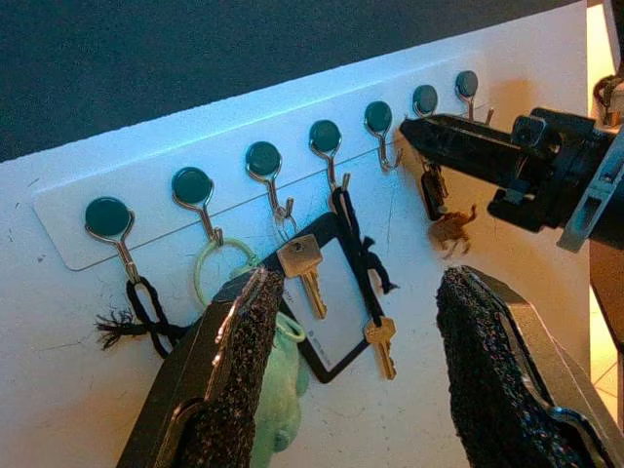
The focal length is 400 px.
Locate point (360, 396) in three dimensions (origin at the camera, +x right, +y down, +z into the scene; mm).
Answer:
(35, 121, 290)

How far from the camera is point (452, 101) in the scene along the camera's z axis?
0.29m

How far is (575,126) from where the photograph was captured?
193 millimetres

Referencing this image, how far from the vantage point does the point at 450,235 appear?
30.9cm

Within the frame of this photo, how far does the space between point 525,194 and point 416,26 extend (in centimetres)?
14.3

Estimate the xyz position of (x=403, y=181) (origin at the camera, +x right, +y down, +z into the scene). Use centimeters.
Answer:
(6.5, -3.6, 28.4)

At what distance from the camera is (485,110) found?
309 millimetres

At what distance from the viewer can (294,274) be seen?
23.8 cm

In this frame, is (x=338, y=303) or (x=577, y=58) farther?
(x=577, y=58)

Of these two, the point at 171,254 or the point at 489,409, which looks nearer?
the point at 489,409

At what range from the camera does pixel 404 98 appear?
0.27 meters

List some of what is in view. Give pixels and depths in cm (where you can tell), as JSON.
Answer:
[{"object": "brass key", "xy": [304, 274], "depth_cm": 24.3}, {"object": "pale green ring", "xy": [219, 274]}, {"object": "white strip", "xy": [58, 229], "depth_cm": 18.8}]

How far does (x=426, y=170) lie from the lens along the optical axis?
0.28 m

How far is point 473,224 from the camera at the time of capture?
0.32 metres

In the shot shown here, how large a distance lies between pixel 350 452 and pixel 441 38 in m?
0.31

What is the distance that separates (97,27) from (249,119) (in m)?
0.08

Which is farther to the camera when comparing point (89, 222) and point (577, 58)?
point (577, 58)

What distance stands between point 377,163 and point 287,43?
9.6 centimetres
